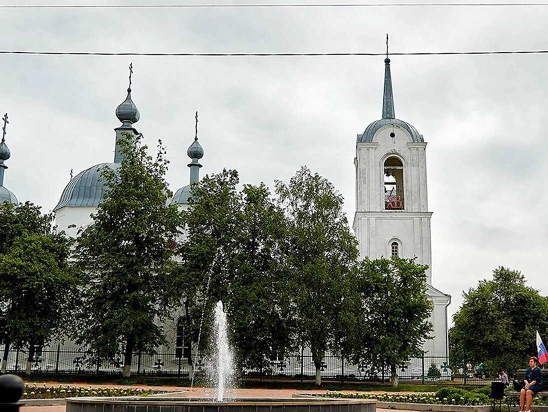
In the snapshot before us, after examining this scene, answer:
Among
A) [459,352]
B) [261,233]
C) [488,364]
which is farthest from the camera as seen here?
[459,352]

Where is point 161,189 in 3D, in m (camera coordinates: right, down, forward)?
(-5.94, -0.89, 36.90)

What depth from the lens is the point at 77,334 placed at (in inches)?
1446

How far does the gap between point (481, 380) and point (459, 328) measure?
7961mm

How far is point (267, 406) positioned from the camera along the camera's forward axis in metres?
10.2

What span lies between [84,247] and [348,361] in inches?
582

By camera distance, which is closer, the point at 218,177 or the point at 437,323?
the point at 218,177

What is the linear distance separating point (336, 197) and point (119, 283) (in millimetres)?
11603

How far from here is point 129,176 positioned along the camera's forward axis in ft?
119

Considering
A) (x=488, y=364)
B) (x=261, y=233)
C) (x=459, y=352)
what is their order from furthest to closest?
(x=459, y=352) → (x=488, y=364) → (x=261, y=233)

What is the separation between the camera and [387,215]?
46407 mm

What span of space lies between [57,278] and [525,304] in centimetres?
2765

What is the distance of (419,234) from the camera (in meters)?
45.9

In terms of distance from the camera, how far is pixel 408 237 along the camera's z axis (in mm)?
46110

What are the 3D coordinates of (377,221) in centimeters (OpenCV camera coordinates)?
(691, 107, 4654)

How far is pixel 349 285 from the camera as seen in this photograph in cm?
3274

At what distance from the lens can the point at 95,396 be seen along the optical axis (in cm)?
2045

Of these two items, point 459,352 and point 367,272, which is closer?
point 367,272

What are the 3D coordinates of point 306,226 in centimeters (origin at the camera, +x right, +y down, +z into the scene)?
(160, 103, 3442)

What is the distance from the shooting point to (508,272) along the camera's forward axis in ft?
145

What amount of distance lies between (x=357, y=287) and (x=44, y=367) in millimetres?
19840

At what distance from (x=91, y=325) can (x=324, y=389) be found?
12763mm
